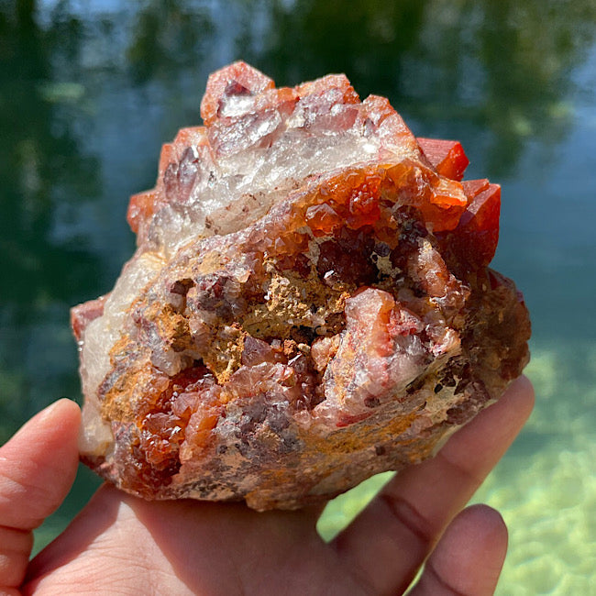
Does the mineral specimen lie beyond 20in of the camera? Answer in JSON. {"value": false}
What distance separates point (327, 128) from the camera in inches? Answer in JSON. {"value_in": 8.9}
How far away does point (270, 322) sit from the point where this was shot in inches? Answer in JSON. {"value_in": 8.7}
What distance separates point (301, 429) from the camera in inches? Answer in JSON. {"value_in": 8.7}
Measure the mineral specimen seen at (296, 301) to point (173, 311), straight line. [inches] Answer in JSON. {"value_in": 1.1}
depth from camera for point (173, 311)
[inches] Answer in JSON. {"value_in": 8.9}
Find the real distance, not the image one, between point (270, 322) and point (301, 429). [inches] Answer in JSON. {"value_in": 1.0}
